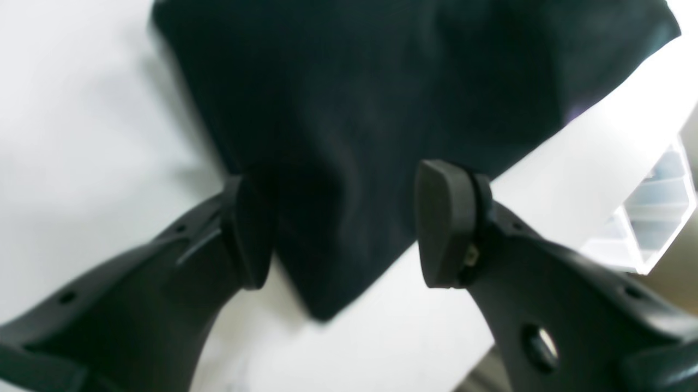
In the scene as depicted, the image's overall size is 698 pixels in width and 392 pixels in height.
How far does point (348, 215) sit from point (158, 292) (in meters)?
0.096

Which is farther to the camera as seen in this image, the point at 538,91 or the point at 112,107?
the point at 538,91

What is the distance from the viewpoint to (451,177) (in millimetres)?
83

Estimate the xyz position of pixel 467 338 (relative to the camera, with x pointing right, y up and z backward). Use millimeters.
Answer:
(76, -94, -198)

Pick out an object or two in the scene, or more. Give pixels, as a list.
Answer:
- shirt (338, 163)

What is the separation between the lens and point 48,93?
137mm

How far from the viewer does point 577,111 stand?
0.764 ft

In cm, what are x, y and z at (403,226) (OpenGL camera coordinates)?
(2.7, -1.5, -16.5)

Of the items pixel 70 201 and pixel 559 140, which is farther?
pixel 559 140

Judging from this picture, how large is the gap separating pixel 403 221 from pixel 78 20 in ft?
0.630

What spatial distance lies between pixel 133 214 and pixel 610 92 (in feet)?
1.156

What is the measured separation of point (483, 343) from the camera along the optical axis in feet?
0.662

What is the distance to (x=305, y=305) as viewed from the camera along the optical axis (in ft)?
0.549

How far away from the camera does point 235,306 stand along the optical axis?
0.157m

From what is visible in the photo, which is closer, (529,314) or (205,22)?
(529,314)

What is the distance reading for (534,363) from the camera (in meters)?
0.068

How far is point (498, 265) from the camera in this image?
0.078 metres

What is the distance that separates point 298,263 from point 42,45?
6.38 inches
